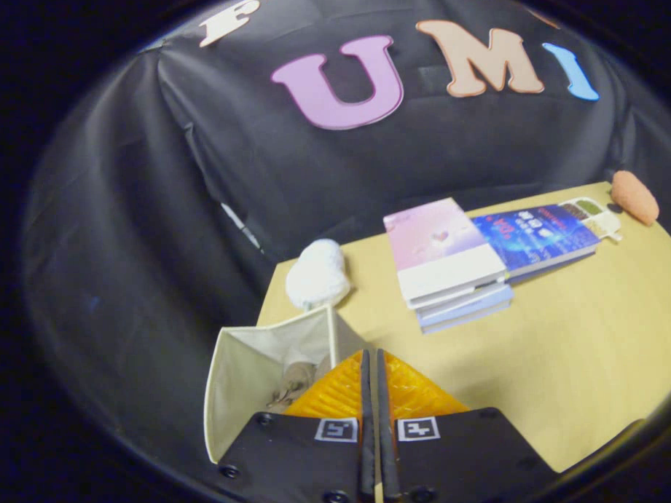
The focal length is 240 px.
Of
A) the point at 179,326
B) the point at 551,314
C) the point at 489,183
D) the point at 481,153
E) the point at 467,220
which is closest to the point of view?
the point at 551,314

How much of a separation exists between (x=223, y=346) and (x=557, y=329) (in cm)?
51.9

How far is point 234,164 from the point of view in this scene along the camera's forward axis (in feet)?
2.109

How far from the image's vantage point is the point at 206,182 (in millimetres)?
641

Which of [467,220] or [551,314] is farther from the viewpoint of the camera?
[467,220]

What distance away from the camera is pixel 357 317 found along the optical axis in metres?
0.450

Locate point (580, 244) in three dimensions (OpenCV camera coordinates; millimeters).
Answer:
(452, -27, 270)

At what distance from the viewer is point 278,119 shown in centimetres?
56.9

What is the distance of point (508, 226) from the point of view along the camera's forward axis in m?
0.376

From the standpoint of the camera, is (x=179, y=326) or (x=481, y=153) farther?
(x=481, y=153)

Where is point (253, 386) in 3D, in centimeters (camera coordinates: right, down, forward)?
(-14.3, 23.9, 30.6)

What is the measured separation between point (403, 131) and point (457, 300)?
1.725ft

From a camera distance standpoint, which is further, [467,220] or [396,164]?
[396,164]

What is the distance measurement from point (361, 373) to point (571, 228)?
522 millimetres

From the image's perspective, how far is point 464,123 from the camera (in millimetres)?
496

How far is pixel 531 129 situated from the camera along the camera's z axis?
433 mm

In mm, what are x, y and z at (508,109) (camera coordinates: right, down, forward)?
(448, -479, 418)

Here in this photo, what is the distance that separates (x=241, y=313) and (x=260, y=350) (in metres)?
0.380

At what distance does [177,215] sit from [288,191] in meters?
0.350

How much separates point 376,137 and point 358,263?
15.83 inches

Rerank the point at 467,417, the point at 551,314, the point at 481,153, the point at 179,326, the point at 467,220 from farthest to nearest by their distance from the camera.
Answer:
the point at 481,153
the point at 179,326
the point at 467,220
the point at 551,314
the point at 467,417

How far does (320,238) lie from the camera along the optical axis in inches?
32.37

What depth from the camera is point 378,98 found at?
499 mm
